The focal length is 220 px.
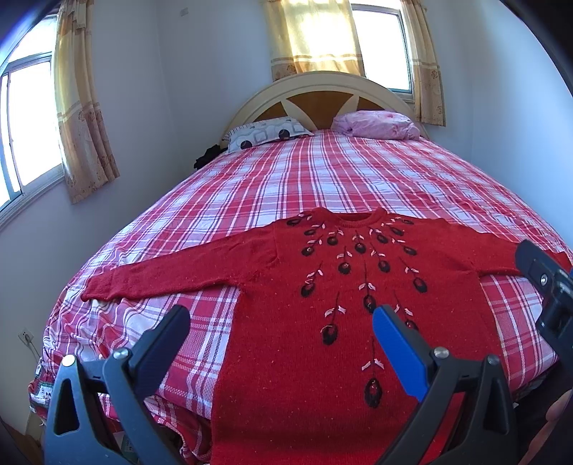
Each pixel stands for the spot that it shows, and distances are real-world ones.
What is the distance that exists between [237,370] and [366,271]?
9.10 inches

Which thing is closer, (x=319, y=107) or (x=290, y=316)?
(x=290, y=316)

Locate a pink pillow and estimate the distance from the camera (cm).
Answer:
[376, 123], 118.7 cm

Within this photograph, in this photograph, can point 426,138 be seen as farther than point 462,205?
Yes

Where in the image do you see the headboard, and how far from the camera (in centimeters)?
[322,93], 147.2 centimeters

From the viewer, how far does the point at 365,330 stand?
23.5 centimetres

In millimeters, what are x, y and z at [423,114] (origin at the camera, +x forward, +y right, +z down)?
(1322, 1223, -1106)

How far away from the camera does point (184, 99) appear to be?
1.632 m

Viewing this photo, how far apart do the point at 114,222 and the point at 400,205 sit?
161.6cm

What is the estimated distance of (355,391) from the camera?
0.177 metres

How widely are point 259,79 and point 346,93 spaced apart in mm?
756

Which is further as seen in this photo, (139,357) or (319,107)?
(319,107)

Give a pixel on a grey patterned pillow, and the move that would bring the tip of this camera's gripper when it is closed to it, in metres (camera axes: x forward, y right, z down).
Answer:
(269, 134), offset (1.220, -0.074, -0.773)

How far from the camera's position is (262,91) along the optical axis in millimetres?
1543

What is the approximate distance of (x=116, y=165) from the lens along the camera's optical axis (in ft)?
3.855

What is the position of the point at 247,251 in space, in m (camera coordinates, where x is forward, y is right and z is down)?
(0.405, -0.060, 0.014)

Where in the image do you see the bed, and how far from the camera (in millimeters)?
[287, 172], 772 millimeters

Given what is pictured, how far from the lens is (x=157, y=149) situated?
5.144ft

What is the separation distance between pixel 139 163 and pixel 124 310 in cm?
157.0

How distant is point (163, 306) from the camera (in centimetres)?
31.8

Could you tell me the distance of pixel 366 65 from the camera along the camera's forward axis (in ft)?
4.327
